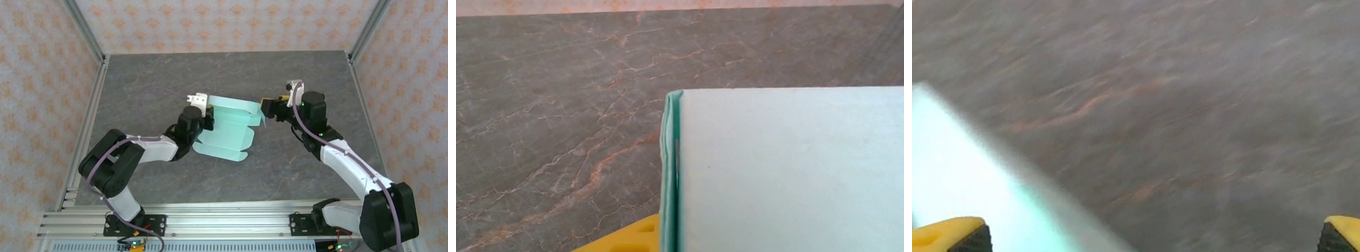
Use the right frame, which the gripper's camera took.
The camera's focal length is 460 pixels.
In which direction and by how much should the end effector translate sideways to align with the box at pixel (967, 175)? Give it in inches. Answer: left by 2.7 inches
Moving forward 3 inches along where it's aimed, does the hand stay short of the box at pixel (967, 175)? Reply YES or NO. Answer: NO
